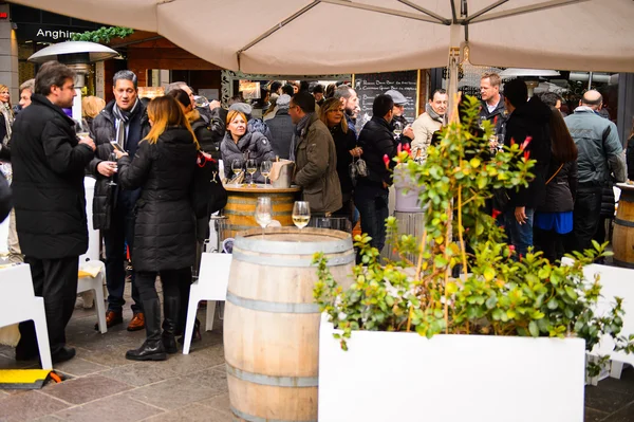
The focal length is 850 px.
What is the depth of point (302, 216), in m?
4.53
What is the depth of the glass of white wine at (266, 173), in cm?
752.0
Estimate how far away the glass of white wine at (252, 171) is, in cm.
748.8
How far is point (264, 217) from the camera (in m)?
4.57
